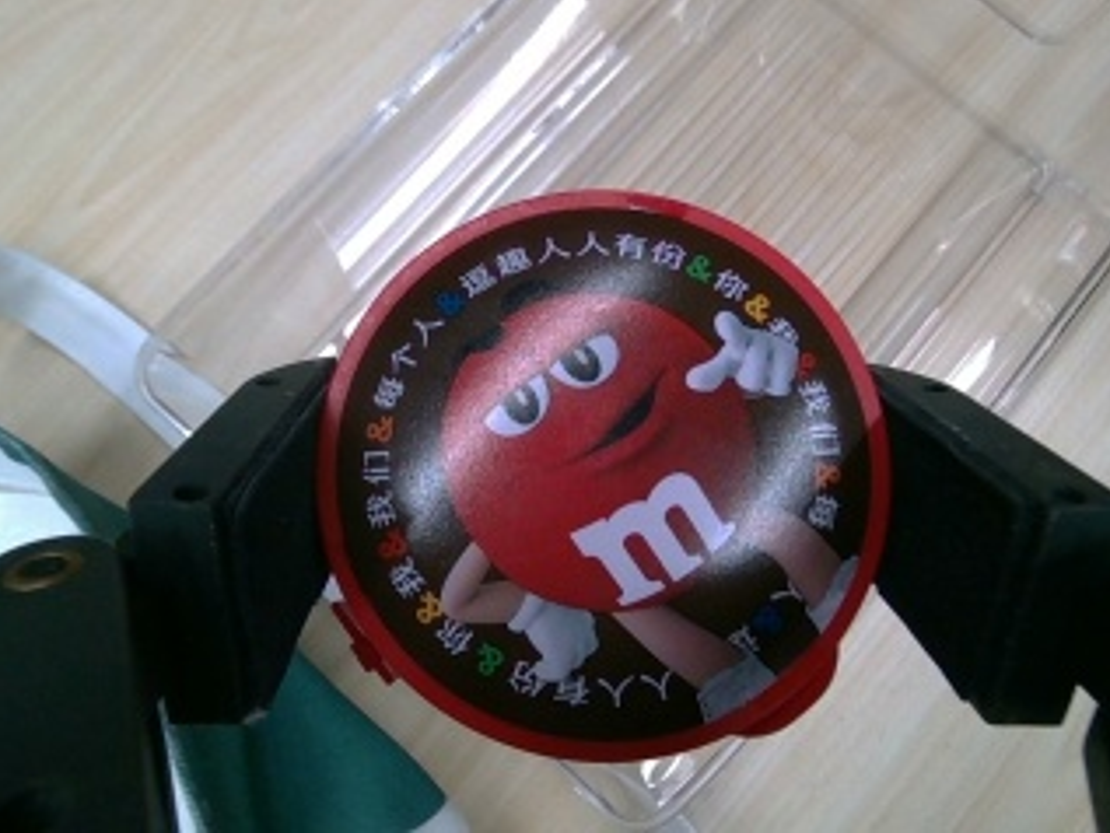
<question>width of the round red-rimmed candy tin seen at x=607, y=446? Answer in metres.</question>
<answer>0.07 metres</answer>
